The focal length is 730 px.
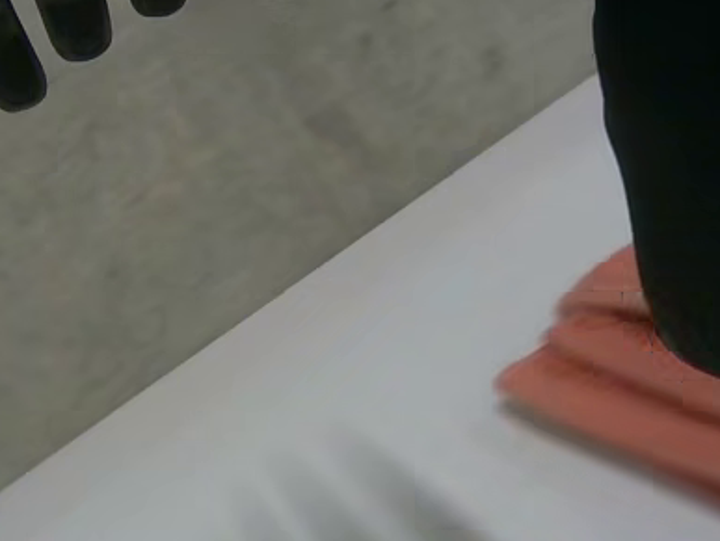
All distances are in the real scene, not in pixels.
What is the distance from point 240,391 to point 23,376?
212 millimetres

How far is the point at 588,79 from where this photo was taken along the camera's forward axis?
777 millimetres

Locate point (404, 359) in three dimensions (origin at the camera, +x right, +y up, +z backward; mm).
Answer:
(27, -56, -466)

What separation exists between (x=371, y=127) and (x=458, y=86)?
0.101 metres

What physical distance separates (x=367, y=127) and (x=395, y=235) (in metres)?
0.115

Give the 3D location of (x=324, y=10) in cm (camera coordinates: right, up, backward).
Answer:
(-3.3, 23.9, -66.8)

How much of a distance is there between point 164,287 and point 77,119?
161 mm

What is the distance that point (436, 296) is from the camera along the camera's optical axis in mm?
516

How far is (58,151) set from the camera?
1.939 ft

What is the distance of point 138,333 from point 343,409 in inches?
10.23

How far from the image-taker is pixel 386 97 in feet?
2.289

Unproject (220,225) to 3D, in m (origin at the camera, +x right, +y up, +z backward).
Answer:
(-0.126, 0.040, -0.648)

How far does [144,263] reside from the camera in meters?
0.625

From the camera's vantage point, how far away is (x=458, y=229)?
1.956 feet

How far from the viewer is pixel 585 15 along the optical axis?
77.4 cm

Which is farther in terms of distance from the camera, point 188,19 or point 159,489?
point 188,19

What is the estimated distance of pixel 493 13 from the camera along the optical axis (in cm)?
73.3

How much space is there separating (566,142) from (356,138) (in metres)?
0.187

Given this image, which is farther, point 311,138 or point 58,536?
point 311,138

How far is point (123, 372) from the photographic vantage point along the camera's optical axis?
0.625m
